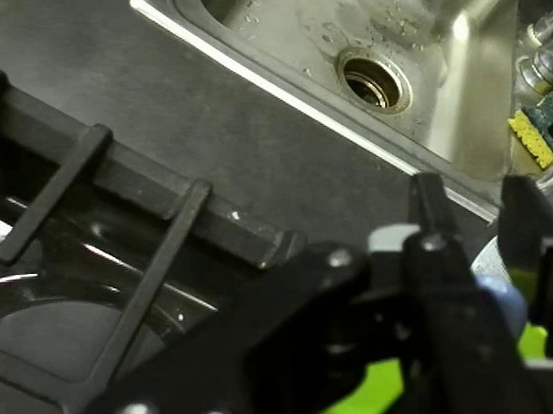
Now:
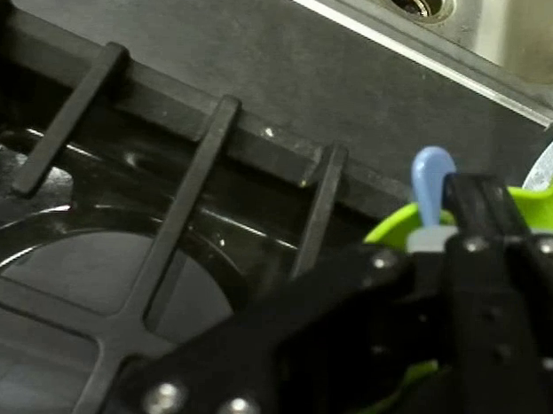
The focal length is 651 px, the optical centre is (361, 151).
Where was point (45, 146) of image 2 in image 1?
[31, 217]
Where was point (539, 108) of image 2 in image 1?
[484, 204]
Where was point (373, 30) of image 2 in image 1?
[334, 120]
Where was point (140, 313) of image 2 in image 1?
[106, 379]
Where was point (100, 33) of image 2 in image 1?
[80, 108]
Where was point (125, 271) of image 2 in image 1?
[91, 340]
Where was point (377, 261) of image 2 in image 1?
on the gripper
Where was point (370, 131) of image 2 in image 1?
[326, 216]
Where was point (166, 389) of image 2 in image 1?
on the gripper
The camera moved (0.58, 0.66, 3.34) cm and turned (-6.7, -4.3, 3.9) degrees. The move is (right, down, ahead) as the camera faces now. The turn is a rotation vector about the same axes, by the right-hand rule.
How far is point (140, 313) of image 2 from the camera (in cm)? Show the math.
Same point in image 1: (106, 379)
Lens distortion: small
With the camera's turn undone = (106, 379) rotated by (6.7, 4.3, -3.9) degrees = (181, 306)
Shift in x = 181 - 140 = 41 px
Pixels from centre = 181 - 361 = -180 px
Depth = (focal length * move right - pixels from centre * move ahead) / shift = (651 * 0.58 - (-180) * 3.34) / 41 = (377.58 - (-601.2)) / 41 = 978.78 / 41 = 23.9 cm
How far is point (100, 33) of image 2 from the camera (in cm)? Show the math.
Same point in image 1: (80, 108)
Lens distortion: small
With the camera's turn undone = (80, 108) rotated by (6.7, 4.3, -3.9) degrees = (128, 50)
Shift in x = 128 - 100 = 28 px
Pixels from centre = 128 - 361 = -233 px
Depth = (focal length * move right - pixels from centre * move ahead) / shift = (651 * 0.58 - (-233) * 3.34) / 28 = (377.58 - (-778.22)) / 28 = 1155.8 / 28 = 41.3 cm
